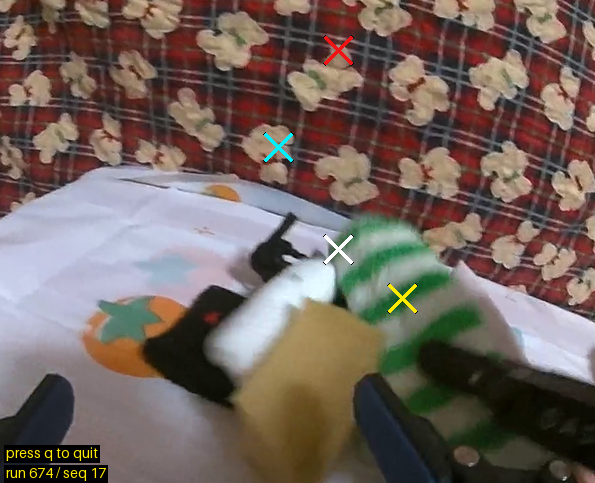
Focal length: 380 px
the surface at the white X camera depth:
258 millimeters
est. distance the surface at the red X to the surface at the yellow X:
282 millimeters
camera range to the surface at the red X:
365 millimeters
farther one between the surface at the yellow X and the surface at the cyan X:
the surface at the cyan X
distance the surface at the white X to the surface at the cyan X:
213 millimeters
